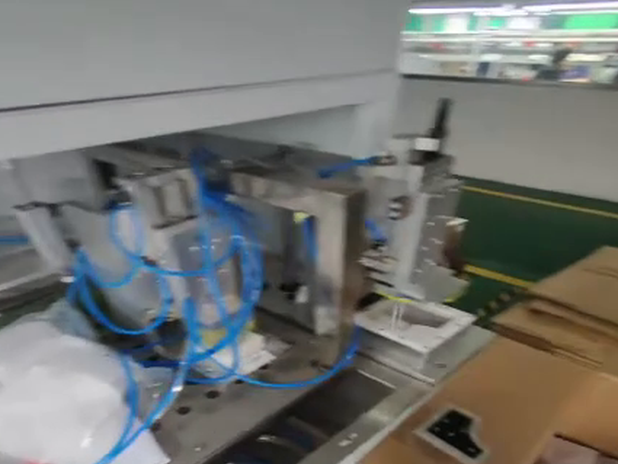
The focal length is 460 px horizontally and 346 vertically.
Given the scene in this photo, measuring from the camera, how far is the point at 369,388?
734 millimetres

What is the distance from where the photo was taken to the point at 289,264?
999 millimetres

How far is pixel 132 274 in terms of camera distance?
62.4 centimetres

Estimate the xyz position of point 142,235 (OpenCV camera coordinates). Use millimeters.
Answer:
(-202, 8, 579)

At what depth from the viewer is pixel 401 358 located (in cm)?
73.6

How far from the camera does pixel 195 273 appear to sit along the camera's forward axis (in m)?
0.60

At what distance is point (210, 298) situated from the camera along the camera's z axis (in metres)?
0.62

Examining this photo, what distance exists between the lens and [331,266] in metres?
0.58

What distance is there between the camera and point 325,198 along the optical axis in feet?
1.75

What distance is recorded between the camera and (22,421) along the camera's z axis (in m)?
0.50

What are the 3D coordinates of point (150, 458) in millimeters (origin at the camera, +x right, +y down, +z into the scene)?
(-199, 358, 482)
